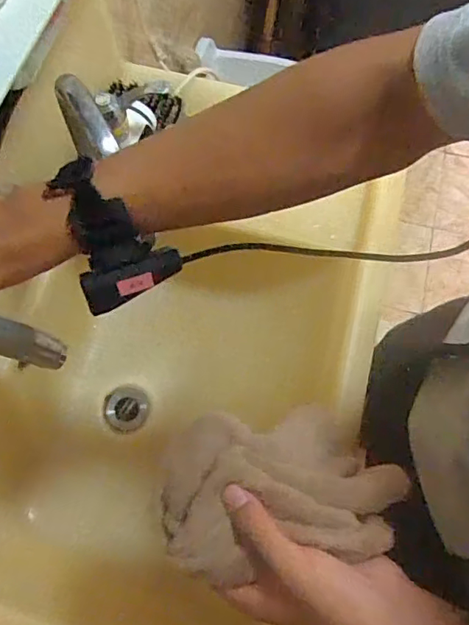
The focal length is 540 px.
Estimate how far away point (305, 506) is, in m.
0.341
